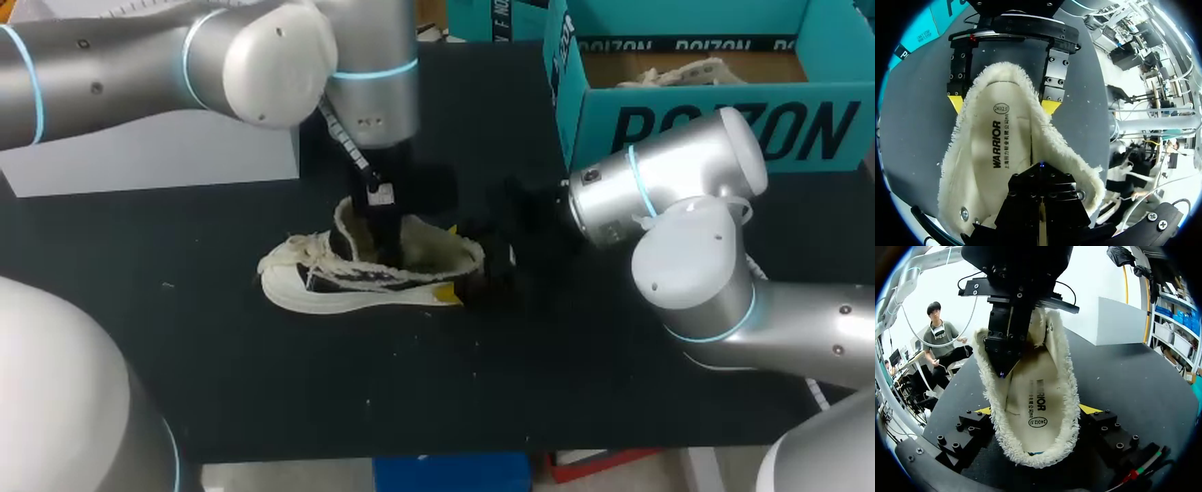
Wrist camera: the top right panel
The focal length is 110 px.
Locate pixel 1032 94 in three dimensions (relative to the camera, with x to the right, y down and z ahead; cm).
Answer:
(-0.9, -3.0, 10.1)

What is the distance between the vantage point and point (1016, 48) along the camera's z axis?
140mm

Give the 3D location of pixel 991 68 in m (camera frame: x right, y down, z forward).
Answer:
(-0.049, -0.057, 0.086)

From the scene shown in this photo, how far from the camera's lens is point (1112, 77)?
1.470 m

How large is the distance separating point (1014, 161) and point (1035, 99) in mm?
66

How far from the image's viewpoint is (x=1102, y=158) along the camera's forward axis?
19.4cm

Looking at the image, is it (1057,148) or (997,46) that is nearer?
(1057,148)

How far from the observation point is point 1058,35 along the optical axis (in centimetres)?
6.6

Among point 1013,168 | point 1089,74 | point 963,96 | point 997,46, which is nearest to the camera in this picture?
point 963,96

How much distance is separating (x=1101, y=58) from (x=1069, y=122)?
1946 millimetres

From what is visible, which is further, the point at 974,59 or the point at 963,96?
the point at 974,59

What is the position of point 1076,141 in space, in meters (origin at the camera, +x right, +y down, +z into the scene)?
(0.057, 0.025, 0.168)

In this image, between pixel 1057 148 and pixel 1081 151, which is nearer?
pixel 1057 148

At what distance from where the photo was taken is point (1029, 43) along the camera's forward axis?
14.8 centimetres

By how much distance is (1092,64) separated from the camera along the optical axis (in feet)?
0.665

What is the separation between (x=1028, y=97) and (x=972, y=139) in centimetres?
7.0

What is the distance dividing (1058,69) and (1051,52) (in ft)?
0.062

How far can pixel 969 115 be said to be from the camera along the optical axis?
84 mm

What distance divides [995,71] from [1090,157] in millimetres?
198

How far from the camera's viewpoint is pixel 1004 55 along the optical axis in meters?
0.132

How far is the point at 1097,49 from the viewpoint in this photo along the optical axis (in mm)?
1339

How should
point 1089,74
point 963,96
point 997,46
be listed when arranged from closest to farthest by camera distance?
point 963,96 < point 997,46 < point 1089,74

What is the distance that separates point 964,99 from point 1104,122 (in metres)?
0.238
